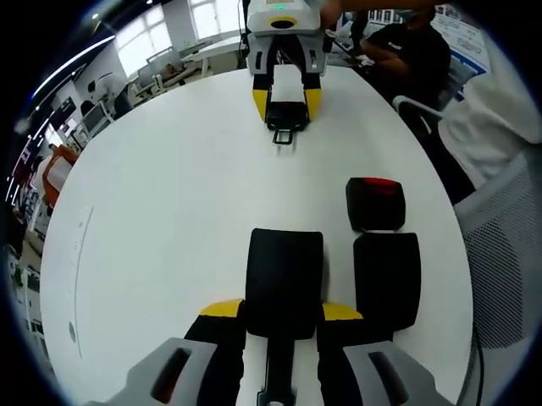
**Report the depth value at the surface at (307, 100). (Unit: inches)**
7.6

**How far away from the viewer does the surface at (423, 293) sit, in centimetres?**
11.4

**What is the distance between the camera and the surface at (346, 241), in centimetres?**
14.4

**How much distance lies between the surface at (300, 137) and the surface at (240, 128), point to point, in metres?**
0.085

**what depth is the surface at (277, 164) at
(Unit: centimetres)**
18.7

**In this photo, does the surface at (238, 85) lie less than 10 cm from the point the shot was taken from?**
no

